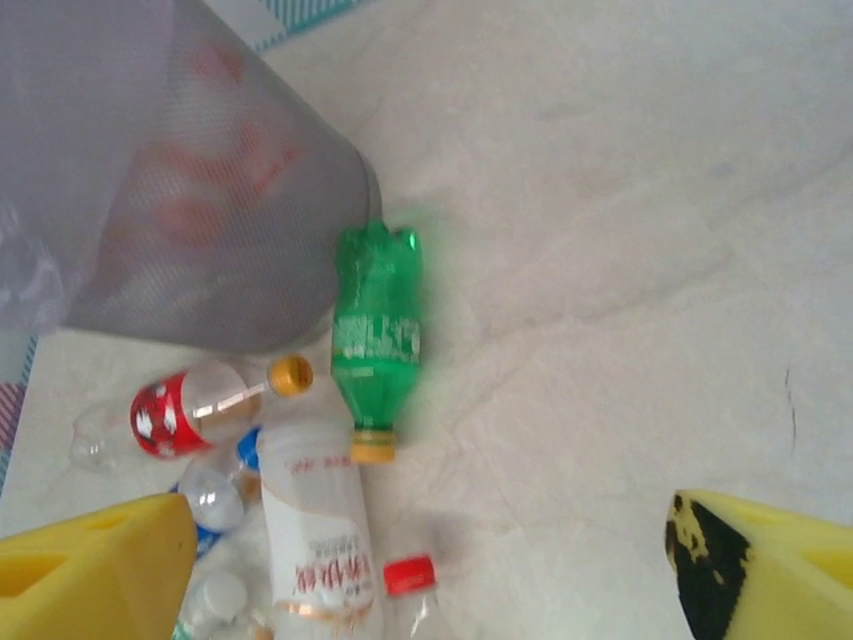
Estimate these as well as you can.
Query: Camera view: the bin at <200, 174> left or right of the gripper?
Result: left
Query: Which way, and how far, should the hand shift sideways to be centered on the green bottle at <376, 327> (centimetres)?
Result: 3.1 cm to the left
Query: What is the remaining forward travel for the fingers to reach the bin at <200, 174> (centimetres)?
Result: ~21.8 cm
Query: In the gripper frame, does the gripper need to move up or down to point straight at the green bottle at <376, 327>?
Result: down
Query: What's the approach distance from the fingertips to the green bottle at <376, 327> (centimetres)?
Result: ~23.2 cm
